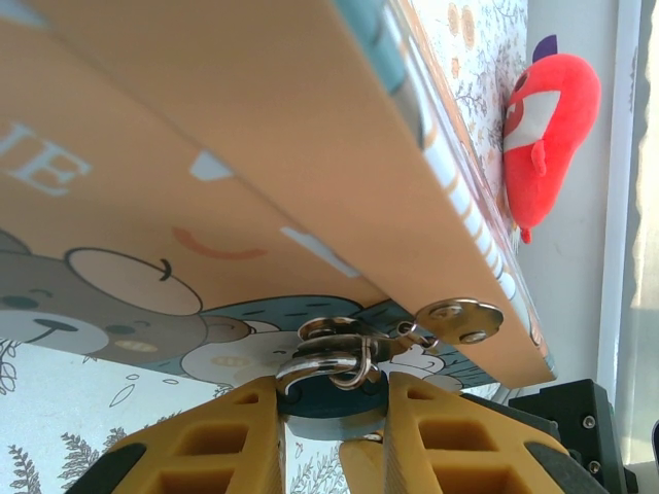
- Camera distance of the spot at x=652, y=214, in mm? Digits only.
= 605
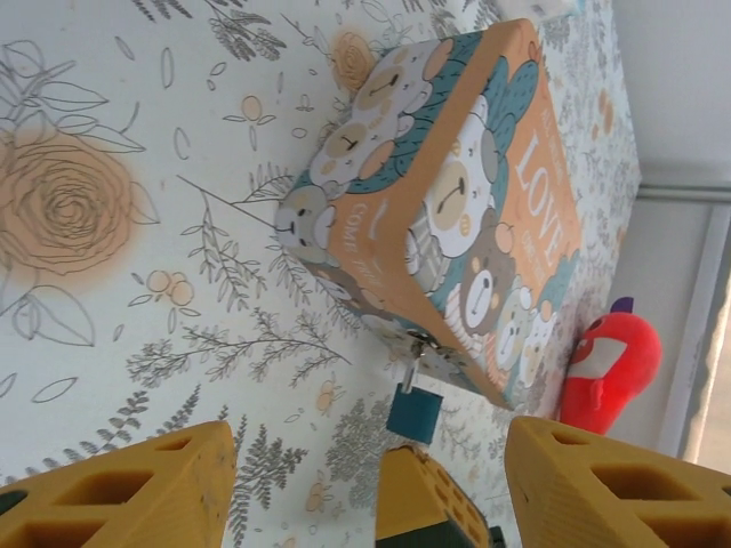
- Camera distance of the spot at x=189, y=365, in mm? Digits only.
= 177
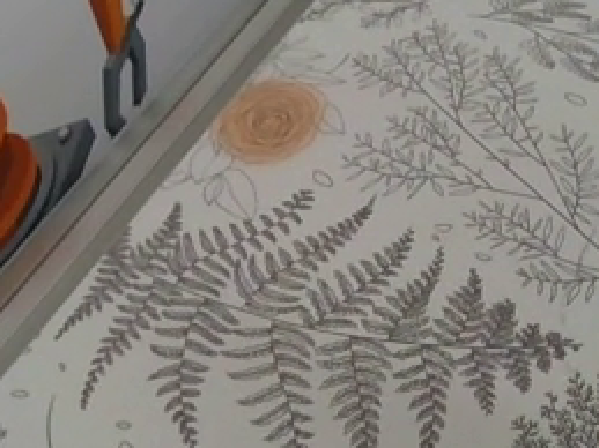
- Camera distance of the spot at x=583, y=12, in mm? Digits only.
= 335
